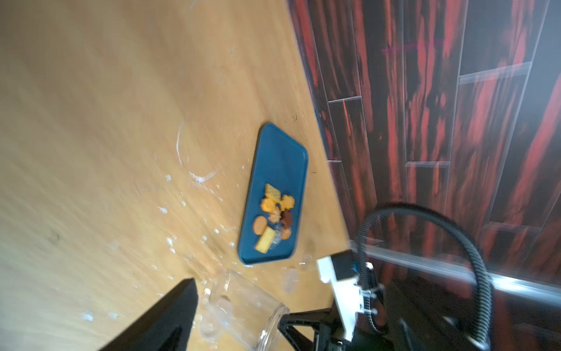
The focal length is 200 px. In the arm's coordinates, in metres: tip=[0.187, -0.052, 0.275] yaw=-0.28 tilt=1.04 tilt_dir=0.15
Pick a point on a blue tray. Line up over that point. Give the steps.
Blue tray: pixel (281, 156)
Spot straight below the gripper: (102, 208)
Error right in the image ~ 0.363 m
Error up in the image ~ 0.059 m
Image right, in the arm's axes = (cos(yaw), sin(yaw)) = (cos(-0.28), sin(-0.28)) = (0.961, -0.276)
Image up, in the arm's axes = (-sin(yaw), cos(yaw)) = (0.276, 0.961)
Move = error right * image right + error up * image up = 0.363 * (0.961, -0.276) + 0.059 * (0.276, 0.961) = (0.365, -0.043) m
Goal = tip + move = (0.187, -0.052) + (0.365, -0.043) = (0.552, -0.095) m
Length of the move = sqrt(0.365**2 + (-0.043)**2) = 0.368 m
Lined up to begin with (within 0.02 m)? 0.368 >= 0.02, so no
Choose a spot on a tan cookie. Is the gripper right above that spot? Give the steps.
Tan cookie: pixel (260, 223)
Spot straight below the gripper: (102, 208)
Error right in the image ~ 0.265 m
Error up in the image ~ -0.086 m
Image right, in the arm's axes = (cos(yaw), sin(yaw)) = (cos(-0.28), sin(-0.28)) = (0.961, -0.276)
Image up, in the arm's axes = (-sin(yaw), cos(yaw)) = (0.276, 0.961)
Move = error right * image right + error up * image up = 0.265 * (0.961, -0.276) + (-0.086) * (0.276, 0.961) = (0.231, -0.156) m
Goal = tip + move = (0.187, -0.052) + (0.231, -0.156) = (0.418, -0.208) m
Length of the move = sqrt(0.231**2 + (-0.156)**2) = 0.279 m
Lined up (within 0.02 m)? 0.279 >= 0.02, so no
